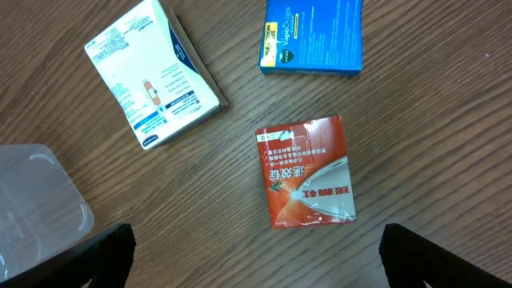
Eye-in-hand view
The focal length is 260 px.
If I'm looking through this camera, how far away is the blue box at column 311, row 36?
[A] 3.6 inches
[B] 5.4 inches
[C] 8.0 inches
C

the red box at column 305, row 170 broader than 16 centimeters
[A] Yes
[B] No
B

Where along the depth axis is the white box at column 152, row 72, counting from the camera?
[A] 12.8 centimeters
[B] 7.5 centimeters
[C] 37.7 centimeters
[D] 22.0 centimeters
D

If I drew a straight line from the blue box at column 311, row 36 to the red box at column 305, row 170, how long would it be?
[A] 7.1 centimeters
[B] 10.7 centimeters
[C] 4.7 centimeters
B

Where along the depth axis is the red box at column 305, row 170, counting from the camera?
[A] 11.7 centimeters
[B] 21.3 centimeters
B

